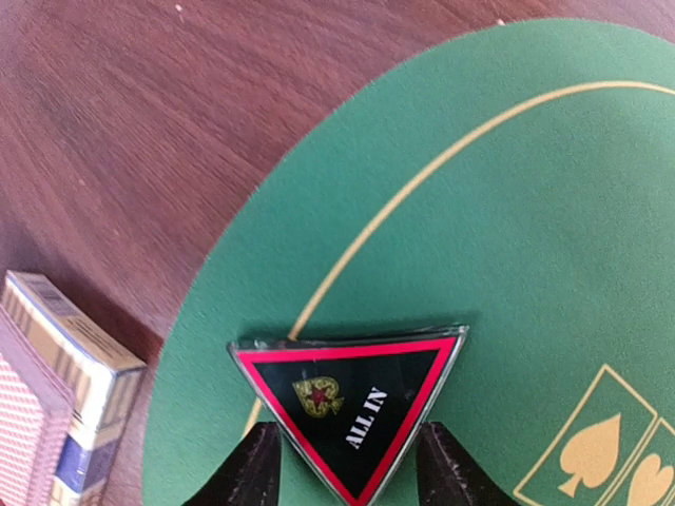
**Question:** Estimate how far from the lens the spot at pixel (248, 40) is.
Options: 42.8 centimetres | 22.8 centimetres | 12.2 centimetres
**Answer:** 12.2 centimetres

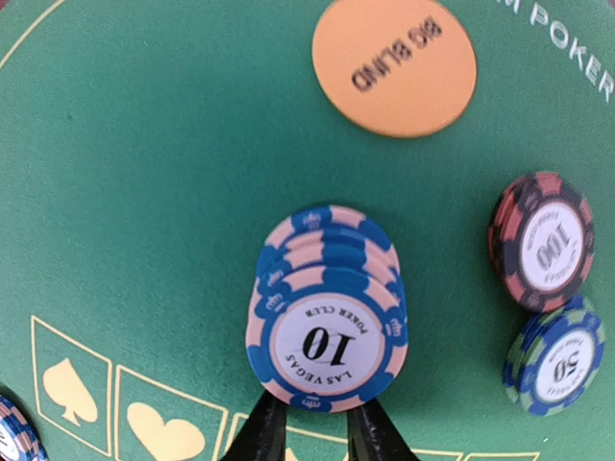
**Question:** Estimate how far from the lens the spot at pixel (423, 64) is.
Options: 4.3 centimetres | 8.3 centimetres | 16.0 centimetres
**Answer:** 8.3 centimetres

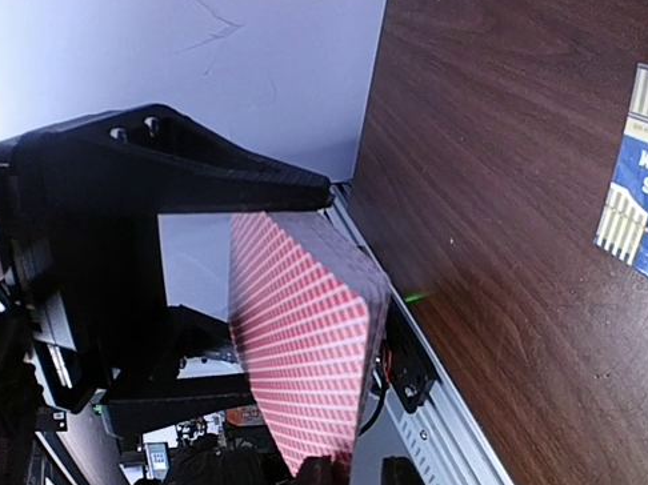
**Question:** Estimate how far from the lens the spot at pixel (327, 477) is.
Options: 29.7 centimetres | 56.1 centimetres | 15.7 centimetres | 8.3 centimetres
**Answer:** 8.3 centimetres

